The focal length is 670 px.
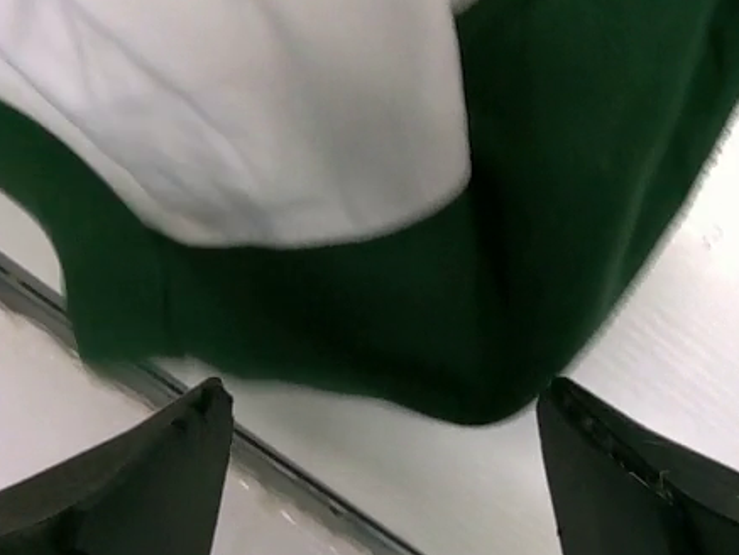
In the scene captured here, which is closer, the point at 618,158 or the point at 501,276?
the point at 618,158

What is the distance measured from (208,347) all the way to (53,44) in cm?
10.1

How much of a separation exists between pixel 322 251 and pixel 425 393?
0.186ft

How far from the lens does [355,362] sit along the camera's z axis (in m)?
0.20

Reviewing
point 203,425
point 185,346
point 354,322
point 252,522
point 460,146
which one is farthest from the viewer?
point 252,522

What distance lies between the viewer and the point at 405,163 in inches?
5.92

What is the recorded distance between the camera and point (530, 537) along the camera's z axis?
244mm

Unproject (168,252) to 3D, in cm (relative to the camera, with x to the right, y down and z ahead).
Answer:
(-6.5, -0.8, 21.9)

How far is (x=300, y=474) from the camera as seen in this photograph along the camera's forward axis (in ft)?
0.87

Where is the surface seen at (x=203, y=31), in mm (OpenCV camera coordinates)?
(-37, -55, 152)

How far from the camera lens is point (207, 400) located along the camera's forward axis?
12.8 cm

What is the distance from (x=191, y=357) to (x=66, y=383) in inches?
3.06

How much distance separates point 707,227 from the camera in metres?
0.20

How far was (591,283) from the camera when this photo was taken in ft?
0.55

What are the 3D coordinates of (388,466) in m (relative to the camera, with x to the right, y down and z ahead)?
(0.007, 0.072, 0.253)

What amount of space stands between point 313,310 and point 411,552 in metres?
0.12

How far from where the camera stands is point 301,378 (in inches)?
8.65

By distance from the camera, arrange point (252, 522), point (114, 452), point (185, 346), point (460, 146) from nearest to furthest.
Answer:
point (114, 452) → point (460, 146) → point (185, 346) → point (252, 522)

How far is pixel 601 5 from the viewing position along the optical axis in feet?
0.46

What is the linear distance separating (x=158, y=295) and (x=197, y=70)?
0.300 feet

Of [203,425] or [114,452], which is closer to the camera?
[114,452]

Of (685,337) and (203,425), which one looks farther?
(685,337)

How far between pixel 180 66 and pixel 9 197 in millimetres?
147
